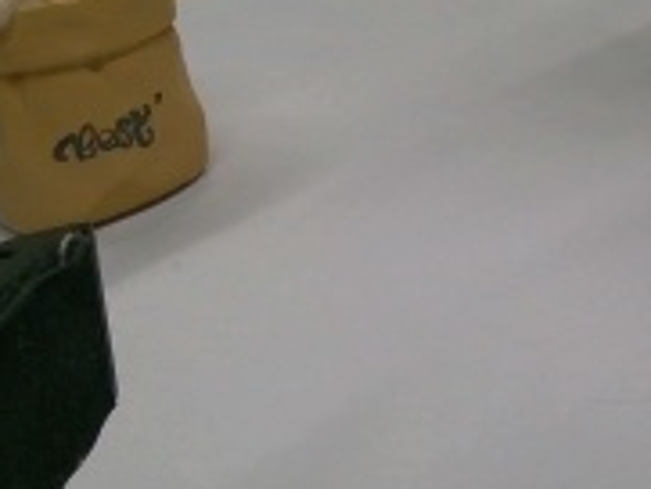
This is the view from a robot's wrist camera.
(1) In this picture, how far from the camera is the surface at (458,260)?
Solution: about 24.6 cm
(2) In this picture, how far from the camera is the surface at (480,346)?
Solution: about 21.5 cm
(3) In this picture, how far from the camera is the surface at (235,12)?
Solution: about 43.9 cm
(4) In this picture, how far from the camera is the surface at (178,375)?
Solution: about 22.2 cm
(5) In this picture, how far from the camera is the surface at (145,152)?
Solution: about 27.7 cm
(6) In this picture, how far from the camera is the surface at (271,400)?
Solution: about 21.0 cm
